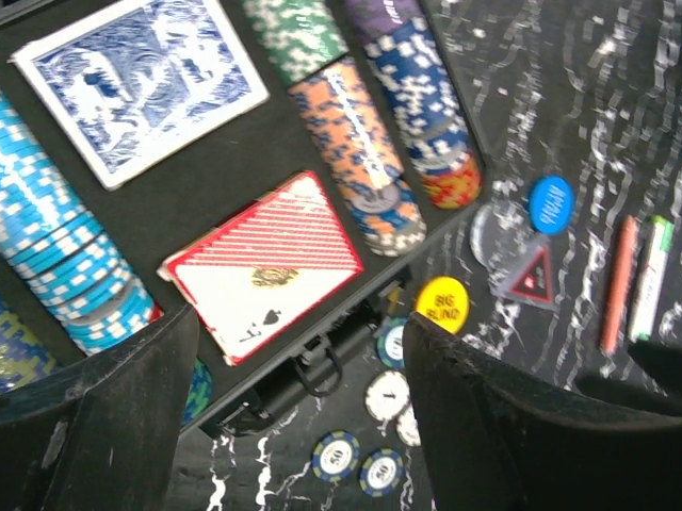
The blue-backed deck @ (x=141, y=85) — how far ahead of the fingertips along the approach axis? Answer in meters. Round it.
Approximately 0.11 m.
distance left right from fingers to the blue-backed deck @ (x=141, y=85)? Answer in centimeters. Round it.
Left: 7 cm.
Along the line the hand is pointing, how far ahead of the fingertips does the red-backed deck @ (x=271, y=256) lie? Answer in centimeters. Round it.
Approximately 7 cm.
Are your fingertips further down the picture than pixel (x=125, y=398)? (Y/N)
N.
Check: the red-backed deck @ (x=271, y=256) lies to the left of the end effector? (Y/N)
Y.
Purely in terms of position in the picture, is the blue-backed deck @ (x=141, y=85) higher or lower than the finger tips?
Higher.
